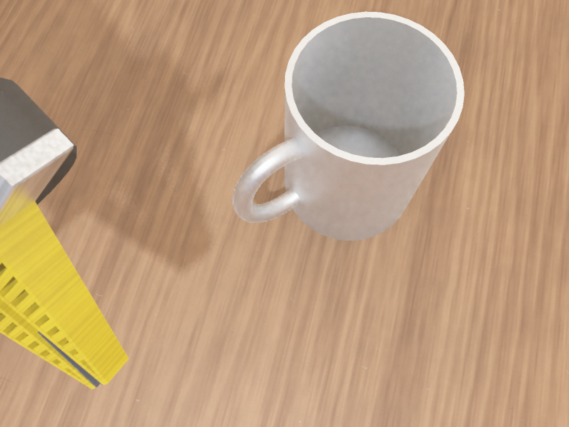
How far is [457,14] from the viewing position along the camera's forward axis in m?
0.376

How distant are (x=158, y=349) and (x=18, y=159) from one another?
0.201 metres

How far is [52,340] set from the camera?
6.36 inches

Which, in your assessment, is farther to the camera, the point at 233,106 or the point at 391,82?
the point at 233,106

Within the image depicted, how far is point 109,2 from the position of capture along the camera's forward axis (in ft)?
1.246

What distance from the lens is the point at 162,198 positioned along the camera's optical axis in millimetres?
327

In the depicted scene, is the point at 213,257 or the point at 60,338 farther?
the point at 213,257

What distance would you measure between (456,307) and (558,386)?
0.066m

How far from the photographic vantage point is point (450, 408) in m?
0.285

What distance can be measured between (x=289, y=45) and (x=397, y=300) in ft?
0.612

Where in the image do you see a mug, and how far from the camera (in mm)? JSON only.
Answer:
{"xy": [361, 112], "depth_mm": 323}

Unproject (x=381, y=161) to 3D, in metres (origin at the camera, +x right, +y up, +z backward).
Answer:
(0.040, 0.022, -0.221)

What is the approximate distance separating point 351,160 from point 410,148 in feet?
0.341

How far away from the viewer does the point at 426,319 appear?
0.989 feet

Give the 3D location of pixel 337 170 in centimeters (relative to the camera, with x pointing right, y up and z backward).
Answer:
(2.3, 1.9, -23.4)

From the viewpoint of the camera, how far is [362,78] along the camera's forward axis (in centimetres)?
29.2

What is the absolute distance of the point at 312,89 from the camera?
0.286 metres
